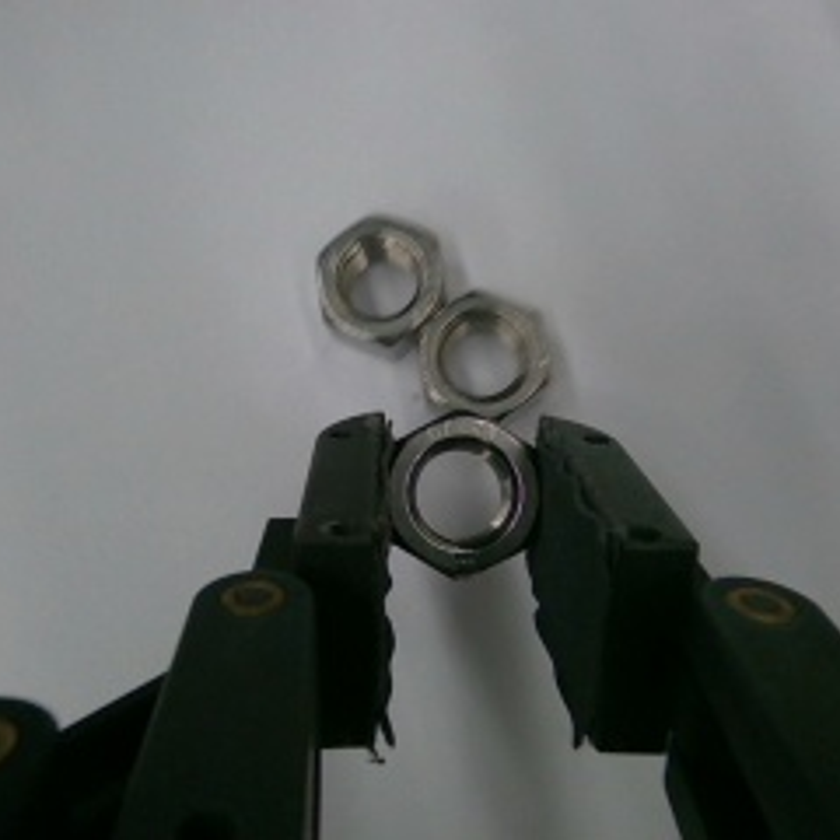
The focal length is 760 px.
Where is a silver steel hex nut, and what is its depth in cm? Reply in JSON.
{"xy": [383, 239], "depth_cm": 13.4}
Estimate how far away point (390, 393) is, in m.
0.14
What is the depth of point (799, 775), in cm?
4.9
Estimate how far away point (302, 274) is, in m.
0.14
